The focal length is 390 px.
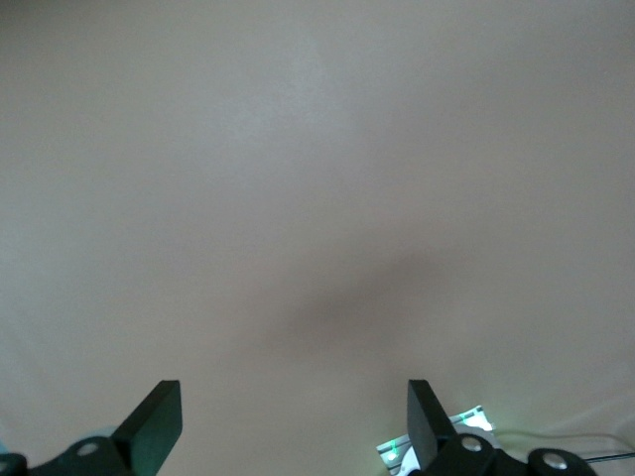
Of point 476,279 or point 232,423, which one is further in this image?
point 232,423

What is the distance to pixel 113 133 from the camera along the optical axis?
0.559m

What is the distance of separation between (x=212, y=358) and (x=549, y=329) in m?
0.549

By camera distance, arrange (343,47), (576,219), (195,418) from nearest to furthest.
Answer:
(343,47), (576,219), (195,418)

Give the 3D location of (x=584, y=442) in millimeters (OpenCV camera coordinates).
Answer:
(454, 345, 655)

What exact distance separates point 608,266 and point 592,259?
29 millimetres

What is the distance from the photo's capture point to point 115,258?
597 mm

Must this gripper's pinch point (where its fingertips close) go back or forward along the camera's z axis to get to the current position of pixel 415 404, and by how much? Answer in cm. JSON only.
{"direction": "back", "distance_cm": 2.6}

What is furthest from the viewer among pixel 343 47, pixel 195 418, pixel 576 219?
pixel 195 418

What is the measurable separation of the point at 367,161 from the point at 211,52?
10.57 inches

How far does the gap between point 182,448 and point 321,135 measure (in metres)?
0.579

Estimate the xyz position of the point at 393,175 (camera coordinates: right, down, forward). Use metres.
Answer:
(0.108, -0.100, 0.570)

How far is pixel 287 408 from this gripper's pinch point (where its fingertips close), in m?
0.532

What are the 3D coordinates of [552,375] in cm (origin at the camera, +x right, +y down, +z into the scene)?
(38.4, 22.1, 63.2)

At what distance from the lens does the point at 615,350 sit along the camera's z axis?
0.623m

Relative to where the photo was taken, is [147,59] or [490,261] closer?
[147,59]

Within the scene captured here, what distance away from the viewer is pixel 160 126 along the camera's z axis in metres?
0.557

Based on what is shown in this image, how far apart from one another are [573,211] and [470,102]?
231 mm

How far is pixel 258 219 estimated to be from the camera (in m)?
0.585

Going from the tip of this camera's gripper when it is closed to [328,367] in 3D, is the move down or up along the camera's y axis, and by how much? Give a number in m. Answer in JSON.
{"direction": "down", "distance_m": 0.144}

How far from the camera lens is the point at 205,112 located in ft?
1.815

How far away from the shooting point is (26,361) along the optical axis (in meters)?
0.633

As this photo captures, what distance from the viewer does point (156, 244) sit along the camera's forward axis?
1.943 ft

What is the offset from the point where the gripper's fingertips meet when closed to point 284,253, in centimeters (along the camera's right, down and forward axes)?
(-4.6, -4.5, 43.0)

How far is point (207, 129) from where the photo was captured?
0.558 m

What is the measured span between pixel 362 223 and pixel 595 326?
0.416m
